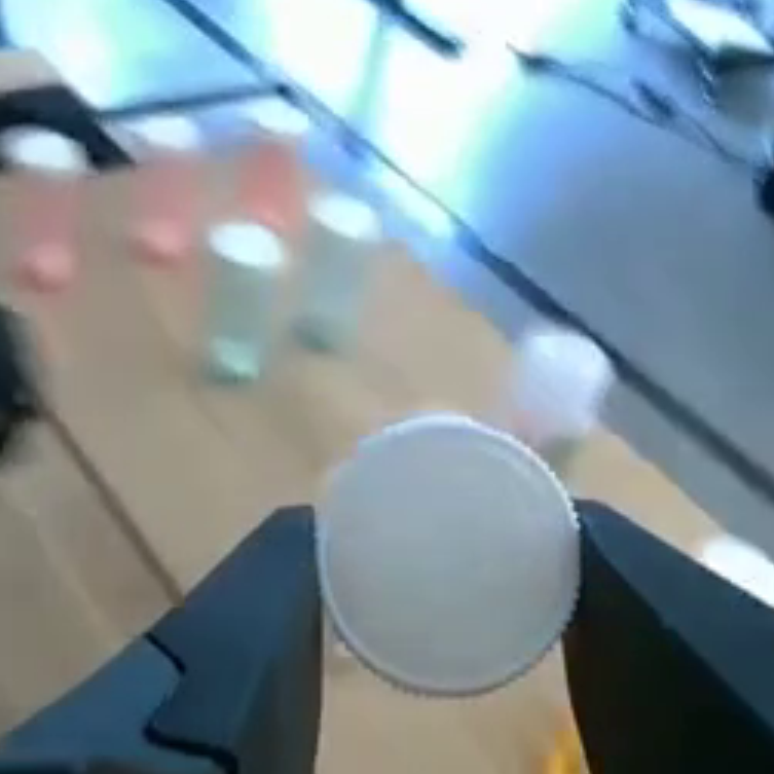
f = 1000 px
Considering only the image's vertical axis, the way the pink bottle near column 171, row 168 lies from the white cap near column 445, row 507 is up.
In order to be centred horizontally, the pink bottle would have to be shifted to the right.
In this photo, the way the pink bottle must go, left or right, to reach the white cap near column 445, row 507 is right.
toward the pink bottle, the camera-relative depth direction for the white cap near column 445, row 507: farther
